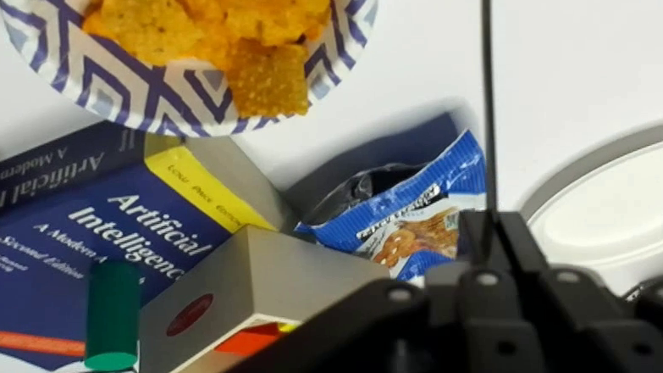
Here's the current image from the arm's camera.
> How far off is the surface at column 631, row 268 from whoever took this picture?
A: 27.2 inches
B: 46.9 inches
A
> How far off is the surface at column 459, row 3 from whoever took this picture?
A: 9.2 inches
B: 12.9 inches
C: 18.1 inches
D: 6.5 inches
B
> How far off is the surface at column 418, row 268 from whoever took this picture?
A: 6.8 inches
B: 11.7 inches
C: 20.3 inches
C
> How far off is the surface at column 415, row 60 from whoever took this picture?
A: 14.1 inches
B: 6.4 inches
A
> How far off is the surface at column 313, row 151 from whoever took this picture?
A: 25.9 inches
B: 10.1 inches
C: 16.2 inches
D: 41.7 inches
C
> How far off is the surface at column 61, row 257 from whoever took this picture?
A: 24.4 inches
B: 6.0 inches
C: 9.6 inches
D: 15.3 inches
D
